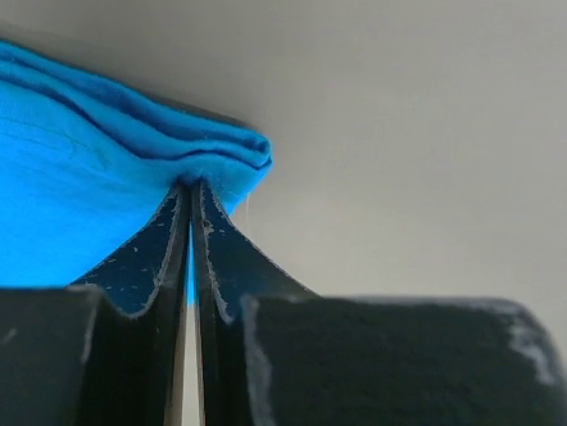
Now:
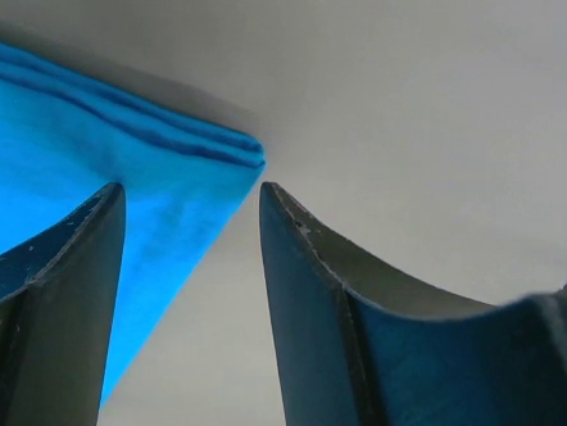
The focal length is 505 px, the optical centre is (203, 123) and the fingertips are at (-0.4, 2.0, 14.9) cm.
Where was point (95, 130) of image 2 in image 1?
[87, 133]
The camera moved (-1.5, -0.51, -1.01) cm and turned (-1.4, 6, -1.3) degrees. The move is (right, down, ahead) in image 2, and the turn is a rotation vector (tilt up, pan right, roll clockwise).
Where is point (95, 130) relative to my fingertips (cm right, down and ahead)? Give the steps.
Same point in image 1: (87, 133)
Lens distortion: small
Corrected for the turn = (87, 133) rotated by (1.4, -6, 1.3) degrees = (30, 117)
Parallax in x = 30 - 95 = -65 px
Pixels from centre = 30 - 203 = -173 px
Depth = (focal length × move right - pixels from centre × move ahead) / parallax = (505 × (-1.5) - (-173) × (-1.01)) / (-65) = (-757.5 - 174.73) / (-65) = -932.23 / (-65) = 14.3 cm
Right of the camera = (x - centre x) × depth / focal length = (95 - 203) × 14.3 / 505 = -3.1 cm
Down from the camera = (y - centre y) × depth / focal length = (130 - 123) × 14.3 / 505 = 0.2 cm
From the fingertips = (right, down, depth) - fingertips = (-3.1, 0.2, 14.3) - (-0.4, 2.0, 14.9) = (-2.7, -1.8, -0.6) cm
If I closed now, would that point be between the fingertips? maybe
